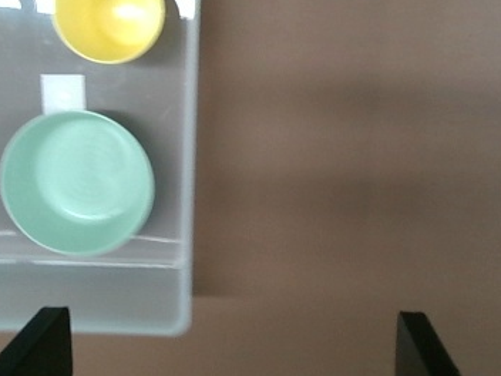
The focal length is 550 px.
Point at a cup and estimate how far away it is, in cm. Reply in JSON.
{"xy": [77, 183], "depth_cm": 48.5}
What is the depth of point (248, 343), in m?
0.521
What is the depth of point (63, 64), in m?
0.472
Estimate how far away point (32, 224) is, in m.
0.463
